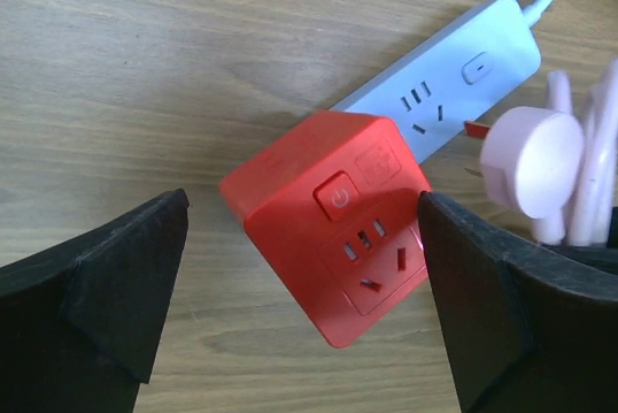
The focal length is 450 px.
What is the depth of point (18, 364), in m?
0.068
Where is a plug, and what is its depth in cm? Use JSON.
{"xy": [325, 201], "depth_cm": 13.9}
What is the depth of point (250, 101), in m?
0.216
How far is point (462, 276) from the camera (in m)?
0.109
